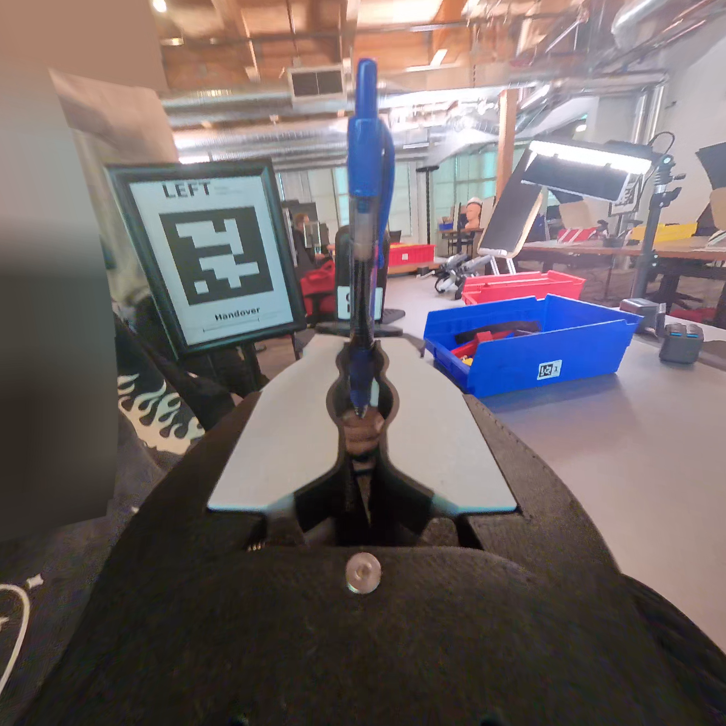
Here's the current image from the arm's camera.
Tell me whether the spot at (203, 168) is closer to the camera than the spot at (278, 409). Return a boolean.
false
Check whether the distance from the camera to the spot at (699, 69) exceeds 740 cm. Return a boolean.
false
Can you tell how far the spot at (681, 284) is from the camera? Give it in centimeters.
254.4 cm
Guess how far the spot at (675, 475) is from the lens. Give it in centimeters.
32.8 cm
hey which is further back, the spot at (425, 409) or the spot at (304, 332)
the spot at (304, 332)
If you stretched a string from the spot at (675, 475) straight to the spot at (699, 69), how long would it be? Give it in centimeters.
654.0 cm
